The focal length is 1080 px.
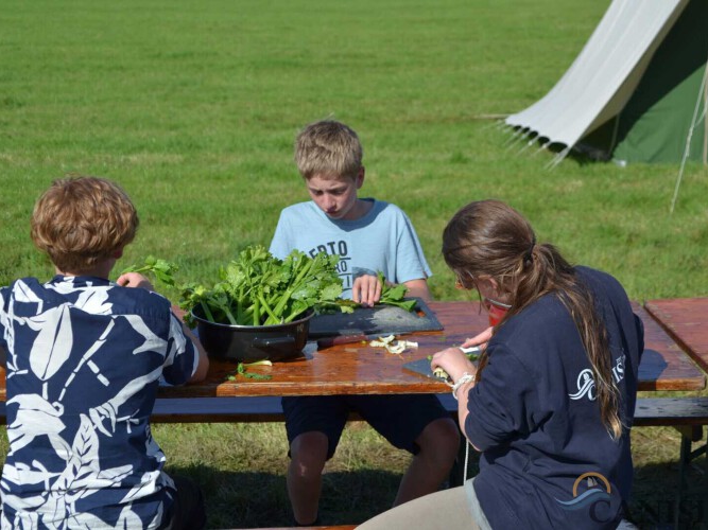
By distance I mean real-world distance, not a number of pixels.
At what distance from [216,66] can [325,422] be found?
18.9 metres

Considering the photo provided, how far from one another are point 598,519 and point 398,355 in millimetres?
909

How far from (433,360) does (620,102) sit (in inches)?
354

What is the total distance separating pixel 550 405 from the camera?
2.72 meters

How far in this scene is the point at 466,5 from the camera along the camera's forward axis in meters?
36.1

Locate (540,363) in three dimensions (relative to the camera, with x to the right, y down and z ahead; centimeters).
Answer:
(47, 25, 272)

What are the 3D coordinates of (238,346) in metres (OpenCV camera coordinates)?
(-0.36, 0.25, 3.34)

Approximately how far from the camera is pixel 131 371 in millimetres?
2906

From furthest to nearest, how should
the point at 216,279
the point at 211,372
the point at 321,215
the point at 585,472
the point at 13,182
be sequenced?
the point at 13,182 > the point at 216,279 > the point at 321,215 > the point at 211,372 > the point at 585,472

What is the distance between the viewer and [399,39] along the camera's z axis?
89.2 ft

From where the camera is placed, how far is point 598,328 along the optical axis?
2.80 metres

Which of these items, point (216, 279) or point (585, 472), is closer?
point (585, 472)

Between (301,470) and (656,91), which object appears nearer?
(301,470)

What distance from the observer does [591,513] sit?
2.79 m

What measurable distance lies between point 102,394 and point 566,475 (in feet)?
4.05

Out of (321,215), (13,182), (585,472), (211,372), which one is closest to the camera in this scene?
(585,472)

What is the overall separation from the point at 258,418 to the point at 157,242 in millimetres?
4361

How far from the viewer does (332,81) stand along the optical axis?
65.1 feet

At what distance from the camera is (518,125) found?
46.1 feet

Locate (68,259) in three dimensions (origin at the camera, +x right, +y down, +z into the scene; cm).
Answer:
(-78, -2, 296)

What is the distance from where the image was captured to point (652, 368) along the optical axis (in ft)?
11.1

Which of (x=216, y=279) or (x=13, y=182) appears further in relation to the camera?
(x=13, y=182)

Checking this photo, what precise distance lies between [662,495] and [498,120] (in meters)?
10.9
